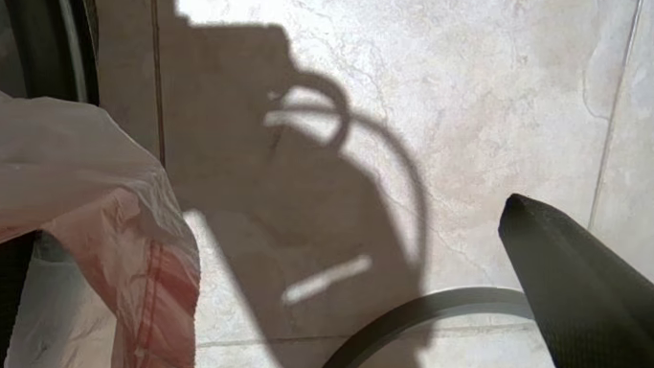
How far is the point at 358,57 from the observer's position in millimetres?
401

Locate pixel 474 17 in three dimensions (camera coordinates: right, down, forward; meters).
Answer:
(0.088, -0.101, 0.411)

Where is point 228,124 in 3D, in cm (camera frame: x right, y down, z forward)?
(-6.4, -3.8, 39.4)

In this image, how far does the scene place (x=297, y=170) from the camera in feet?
1.359

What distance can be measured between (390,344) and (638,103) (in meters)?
0.234

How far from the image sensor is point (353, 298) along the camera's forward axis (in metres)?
0.453

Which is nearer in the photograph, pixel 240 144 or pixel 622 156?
pixel 240 144

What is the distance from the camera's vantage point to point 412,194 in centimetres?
43.8

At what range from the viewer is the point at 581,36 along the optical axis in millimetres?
431

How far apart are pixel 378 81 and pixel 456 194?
0.320 feet

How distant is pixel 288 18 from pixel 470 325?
10.36 inches

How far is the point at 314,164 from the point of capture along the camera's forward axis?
0.416 m

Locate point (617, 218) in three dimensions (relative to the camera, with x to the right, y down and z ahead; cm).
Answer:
(20.3, 2.6, 48.0)

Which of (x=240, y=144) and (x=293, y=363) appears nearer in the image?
(x=240, y=144)

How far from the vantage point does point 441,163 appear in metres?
0.436

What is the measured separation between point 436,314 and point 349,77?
187 millimetres

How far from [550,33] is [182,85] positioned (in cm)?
23.4

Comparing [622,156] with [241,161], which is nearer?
[241,161]

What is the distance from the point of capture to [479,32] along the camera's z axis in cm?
41.5

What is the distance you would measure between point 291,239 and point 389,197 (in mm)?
72

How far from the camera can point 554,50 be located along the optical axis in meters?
0.430
